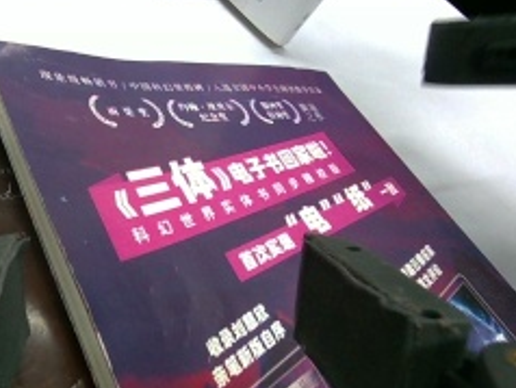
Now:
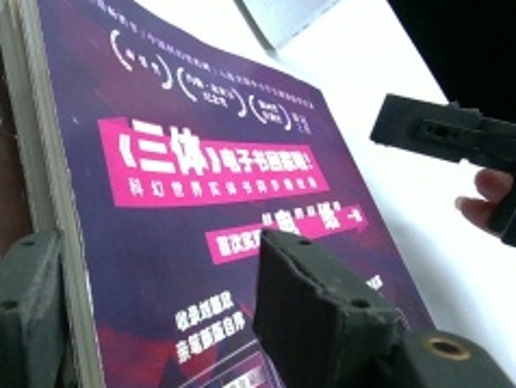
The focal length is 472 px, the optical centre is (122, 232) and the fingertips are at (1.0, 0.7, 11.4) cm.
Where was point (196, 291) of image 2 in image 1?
[225, 314]
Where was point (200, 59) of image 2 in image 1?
[191, 82]
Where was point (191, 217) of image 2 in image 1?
[206, 242]
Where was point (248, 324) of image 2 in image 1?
[289, 331]
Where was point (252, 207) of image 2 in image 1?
[272, 212]
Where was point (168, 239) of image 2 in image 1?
[184, 272]
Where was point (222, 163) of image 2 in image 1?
[232, 179]
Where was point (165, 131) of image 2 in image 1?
[164, 168]
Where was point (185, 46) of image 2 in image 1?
[172, 76]
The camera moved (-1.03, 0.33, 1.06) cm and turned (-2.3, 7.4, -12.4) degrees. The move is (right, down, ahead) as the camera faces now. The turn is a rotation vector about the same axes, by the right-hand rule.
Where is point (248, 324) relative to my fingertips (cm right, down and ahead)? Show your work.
Same point in image 1: (289, 331)
Lens distortion: small
Corrected for the turn = (289, 331) rotated by (2.3, -7.4, 12.4) degrees = (201, 334)
Shift in x = 201 - 248 = -47 px
Pixels from centre = 201 - 122 = 79 px
Depth = (focal length * move right - pixels from centre * move ahead) / shift = (472 * (-1.03) - 79 * 1.06) / (-47) = (-486.16 - 83.74) / (-47) = -569.9 / (-47) = 12.1 cm
Right of the camera = (x - centre x) * depth / focal length = (248 - 122) * 12.1 / 472 = 3.2 cm
Down from the camera = (y - centre y) * depth / focal length = (324 - 232) * 12.1 / 472 = 2.4 cm
Offset = (right, down, depth) - fingertips = (3.2, 2.4, 12.1) - (1.0, 0.7, 11.4) = (2.2, 1.7, 0.7) cm
Is that point where the fingertips would close? maybe
